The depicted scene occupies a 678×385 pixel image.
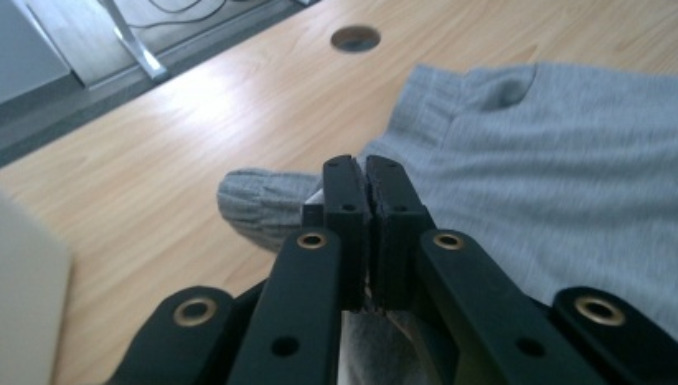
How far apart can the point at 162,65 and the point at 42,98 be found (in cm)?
47.4

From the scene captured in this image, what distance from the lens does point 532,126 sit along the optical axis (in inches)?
9.55

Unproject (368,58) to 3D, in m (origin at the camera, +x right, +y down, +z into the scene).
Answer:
(0.028, -0.124, 0.332)

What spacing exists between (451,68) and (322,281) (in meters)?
0.296

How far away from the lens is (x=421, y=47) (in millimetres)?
336

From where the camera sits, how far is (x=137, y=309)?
0.206 metres

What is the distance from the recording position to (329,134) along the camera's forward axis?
0.277m

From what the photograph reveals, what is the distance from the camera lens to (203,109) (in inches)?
12.08

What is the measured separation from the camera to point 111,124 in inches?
12.01

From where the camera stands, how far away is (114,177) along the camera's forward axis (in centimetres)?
26.9

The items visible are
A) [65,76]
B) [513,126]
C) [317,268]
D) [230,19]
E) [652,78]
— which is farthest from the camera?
[230,19]

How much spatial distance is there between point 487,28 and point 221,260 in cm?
31.9

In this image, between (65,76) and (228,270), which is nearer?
(228,270)

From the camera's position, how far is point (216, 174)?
26.2cm

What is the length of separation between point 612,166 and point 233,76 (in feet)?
0.993

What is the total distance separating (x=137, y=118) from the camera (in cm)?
30.8

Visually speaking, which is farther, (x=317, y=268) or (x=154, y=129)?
(x=154, y=129)

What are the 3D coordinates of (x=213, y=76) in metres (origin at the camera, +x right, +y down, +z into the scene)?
(-0.117, -0.108, 0.333)

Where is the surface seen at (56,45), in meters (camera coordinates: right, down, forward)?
(-1.273, -0.663, 1.593)

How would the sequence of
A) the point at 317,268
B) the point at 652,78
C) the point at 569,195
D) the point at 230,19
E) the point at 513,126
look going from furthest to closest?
the point at 230,19
the point at 652,78
the point at 513,126
the point at 569,195
the point at 317,268

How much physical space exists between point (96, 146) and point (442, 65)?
0.992 ft

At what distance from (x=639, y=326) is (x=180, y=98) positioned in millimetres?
340

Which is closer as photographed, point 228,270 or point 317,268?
point 317,268
